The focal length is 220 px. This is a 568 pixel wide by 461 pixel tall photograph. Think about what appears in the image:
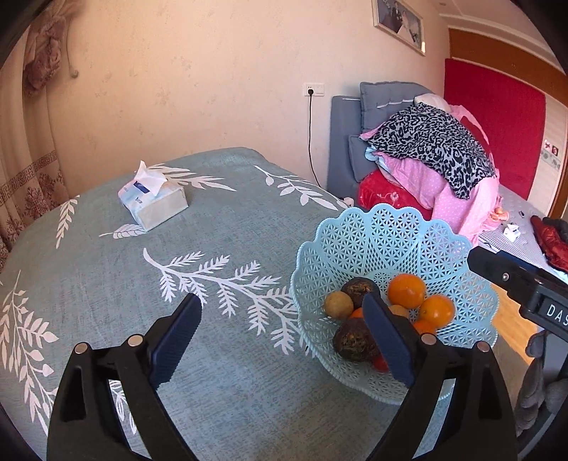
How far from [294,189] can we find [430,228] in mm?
244

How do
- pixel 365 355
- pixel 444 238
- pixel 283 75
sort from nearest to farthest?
1. pixel 365 355
2. pixel 444 238
3. pixel 283 75

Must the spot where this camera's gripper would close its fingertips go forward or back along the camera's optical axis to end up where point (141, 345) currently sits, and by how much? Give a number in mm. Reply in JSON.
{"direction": "back", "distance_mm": 69}

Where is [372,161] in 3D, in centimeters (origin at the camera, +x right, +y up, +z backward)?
(61.0, 48.7, -131.9)

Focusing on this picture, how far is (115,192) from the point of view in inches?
15.00

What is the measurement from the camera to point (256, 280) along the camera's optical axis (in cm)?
24.2

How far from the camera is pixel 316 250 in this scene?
0.216 meters

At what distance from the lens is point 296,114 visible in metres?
1.239

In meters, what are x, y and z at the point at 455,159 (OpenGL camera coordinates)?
(0.895, 0.384, -0.807)

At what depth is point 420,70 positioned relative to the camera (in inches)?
64.17

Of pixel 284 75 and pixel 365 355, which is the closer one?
pixel 365 355

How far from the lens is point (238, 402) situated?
136mm

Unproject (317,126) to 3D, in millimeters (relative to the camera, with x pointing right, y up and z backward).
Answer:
(246, 742, -1368)

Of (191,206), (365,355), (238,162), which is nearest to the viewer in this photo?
(365,355)

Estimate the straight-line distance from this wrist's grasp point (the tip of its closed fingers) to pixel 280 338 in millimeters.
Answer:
83

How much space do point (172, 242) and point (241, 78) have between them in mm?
1071

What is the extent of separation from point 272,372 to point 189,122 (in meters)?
1.128

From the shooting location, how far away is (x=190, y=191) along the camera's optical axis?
1.293 feet

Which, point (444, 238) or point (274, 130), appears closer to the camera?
point (444, 238)

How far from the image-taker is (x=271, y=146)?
4.175 ft

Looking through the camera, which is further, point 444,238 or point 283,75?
point 283,75

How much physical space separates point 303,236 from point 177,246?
0.575 ft

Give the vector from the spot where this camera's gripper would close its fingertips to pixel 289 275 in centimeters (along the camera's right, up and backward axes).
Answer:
(1.0, -1.2, -11.8)

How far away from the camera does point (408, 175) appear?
1.102 m

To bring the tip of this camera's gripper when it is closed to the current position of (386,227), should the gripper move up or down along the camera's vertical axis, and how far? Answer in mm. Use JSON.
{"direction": "up", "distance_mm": 43}

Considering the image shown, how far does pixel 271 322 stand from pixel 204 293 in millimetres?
82

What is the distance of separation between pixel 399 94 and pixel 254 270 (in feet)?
5.937
